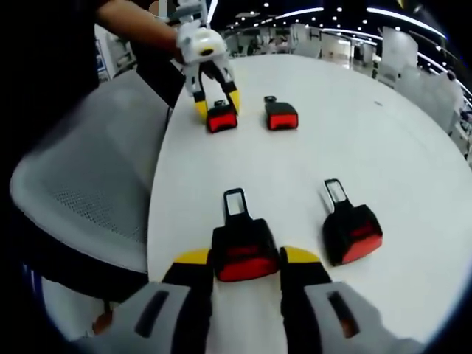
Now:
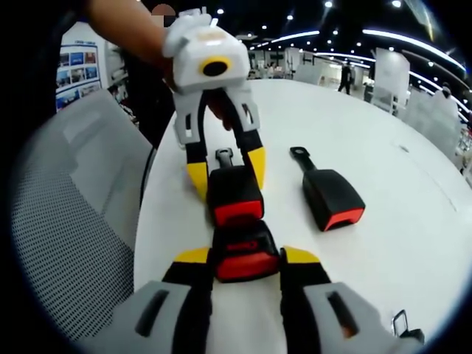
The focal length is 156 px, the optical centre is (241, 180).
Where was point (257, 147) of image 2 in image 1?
[234, 90]
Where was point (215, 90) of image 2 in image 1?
[207, 62]
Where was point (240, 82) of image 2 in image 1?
[222, 56]
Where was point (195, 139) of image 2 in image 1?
[198, 89]
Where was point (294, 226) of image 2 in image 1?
[254, 129]
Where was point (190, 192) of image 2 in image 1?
[197, 121]
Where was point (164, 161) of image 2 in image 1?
[179, 111]
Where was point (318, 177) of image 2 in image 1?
[272, 104]
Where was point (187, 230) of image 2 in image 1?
[193, 136]
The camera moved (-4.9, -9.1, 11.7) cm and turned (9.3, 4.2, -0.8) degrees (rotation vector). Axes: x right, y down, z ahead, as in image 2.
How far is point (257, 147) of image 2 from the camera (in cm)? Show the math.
In image 1: (234, 90)
Lens distortion: too large to triangulate
Depth by eye ≈ 17.2 cm
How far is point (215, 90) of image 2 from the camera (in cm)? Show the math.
In image 1: (207, 62)
Lens distortion: too large to triangulate
Depth by eye ≈ 16.2 cm
